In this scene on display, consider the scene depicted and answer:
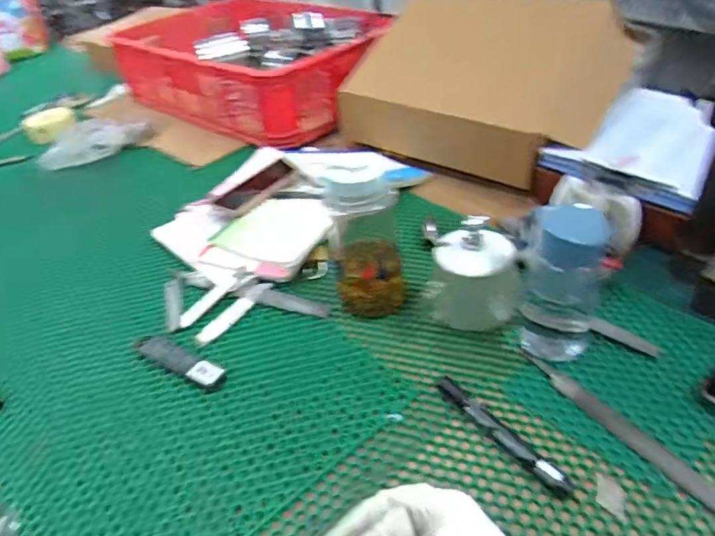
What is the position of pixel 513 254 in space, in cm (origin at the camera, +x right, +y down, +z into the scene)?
(15.9, -1.4, 51.9)

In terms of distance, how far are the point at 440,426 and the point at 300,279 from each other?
0.873 feet

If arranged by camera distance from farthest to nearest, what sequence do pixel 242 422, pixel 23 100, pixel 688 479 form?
1. pixel 23 100
2. pixel 242 422
3. pixel 688 479

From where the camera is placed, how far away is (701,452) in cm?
42.4

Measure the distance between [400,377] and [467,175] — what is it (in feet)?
1.290

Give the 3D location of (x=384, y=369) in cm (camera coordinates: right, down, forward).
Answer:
(2.7, 10.4, 51.9)

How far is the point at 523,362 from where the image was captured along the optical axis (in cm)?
51.3

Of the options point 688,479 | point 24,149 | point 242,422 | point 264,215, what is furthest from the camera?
point 24,149

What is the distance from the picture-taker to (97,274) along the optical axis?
713mm

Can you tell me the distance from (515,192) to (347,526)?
56.3 centimetres

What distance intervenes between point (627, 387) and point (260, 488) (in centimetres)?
34.4

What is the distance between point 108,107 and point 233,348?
2.927 feet

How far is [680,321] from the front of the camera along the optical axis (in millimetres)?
526

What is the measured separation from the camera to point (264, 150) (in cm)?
84.6

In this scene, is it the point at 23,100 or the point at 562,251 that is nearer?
the point at 562,251

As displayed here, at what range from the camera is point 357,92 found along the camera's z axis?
33.77 inches

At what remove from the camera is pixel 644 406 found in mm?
457

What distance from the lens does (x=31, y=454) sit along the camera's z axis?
1.595 feet

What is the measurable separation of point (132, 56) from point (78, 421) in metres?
0.874

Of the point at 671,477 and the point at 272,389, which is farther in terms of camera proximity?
the point at 272,389

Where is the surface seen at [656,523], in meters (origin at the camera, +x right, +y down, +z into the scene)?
(0.227, 0.194, 0.387)

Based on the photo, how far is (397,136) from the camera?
84.2 cm
